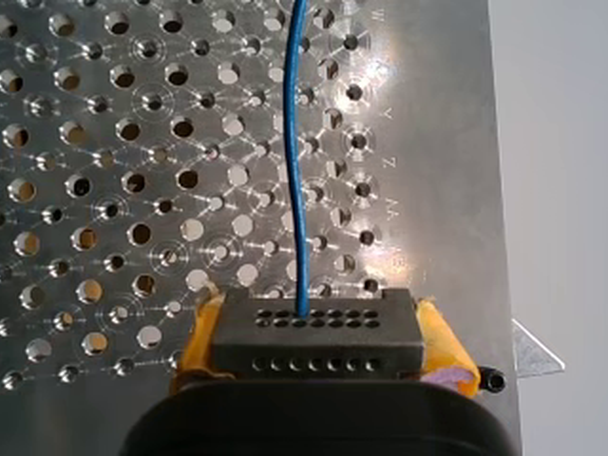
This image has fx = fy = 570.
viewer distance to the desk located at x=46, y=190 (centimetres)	21.6
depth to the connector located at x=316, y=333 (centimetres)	10.8
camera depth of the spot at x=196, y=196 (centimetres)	22.5
